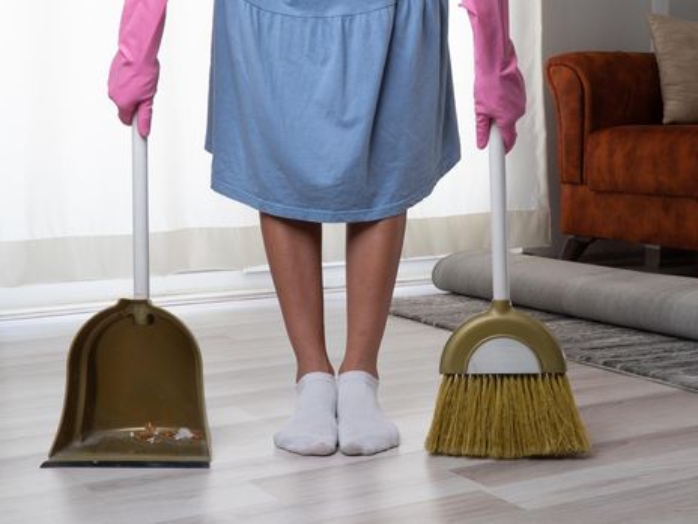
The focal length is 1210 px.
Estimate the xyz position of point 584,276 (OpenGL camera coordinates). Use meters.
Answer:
(0.54, -0.03, -2.79)

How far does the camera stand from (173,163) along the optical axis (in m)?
3.15

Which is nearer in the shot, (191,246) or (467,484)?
(467,484)

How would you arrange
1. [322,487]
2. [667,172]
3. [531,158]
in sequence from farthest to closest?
[531,158] > [667,172] > [322,487]

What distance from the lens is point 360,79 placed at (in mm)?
1616

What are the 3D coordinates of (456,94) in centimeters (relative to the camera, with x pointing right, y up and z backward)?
(31, 49, -354)

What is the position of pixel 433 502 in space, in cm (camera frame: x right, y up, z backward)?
(10, -28, -142)

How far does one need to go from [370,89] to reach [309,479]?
52cm

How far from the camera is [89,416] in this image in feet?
5.44

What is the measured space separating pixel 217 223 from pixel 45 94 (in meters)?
0.56

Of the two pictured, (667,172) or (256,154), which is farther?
(667,172)

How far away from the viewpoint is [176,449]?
5.31 ft

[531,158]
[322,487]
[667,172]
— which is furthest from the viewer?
[531,158]

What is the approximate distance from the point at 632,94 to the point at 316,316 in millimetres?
2024

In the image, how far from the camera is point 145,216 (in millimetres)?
1647

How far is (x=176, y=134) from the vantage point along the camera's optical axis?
124 inches

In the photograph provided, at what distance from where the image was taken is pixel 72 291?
3084 mm

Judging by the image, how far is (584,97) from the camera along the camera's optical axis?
3414 millimetres

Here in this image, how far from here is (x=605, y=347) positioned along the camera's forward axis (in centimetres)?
240

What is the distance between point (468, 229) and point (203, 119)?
0.93 meters

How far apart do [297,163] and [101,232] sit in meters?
1.53

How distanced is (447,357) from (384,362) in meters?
0.76

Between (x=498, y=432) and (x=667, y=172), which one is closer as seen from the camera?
(x=498, y=432)
